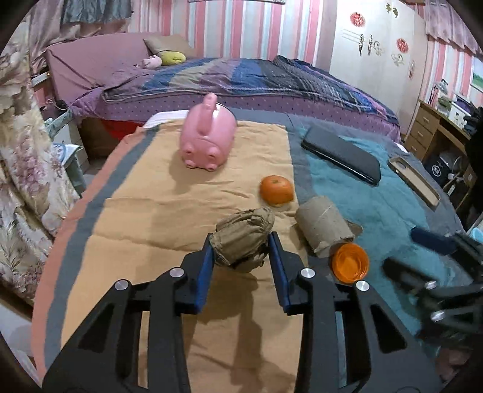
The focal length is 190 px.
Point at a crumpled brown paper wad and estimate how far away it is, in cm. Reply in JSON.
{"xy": [243, 240], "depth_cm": 10.4}
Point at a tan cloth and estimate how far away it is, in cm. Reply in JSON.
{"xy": [151, 218], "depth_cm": 17.9}
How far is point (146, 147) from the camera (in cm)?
27.4
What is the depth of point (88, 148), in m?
0.976
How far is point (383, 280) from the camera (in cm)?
13.9
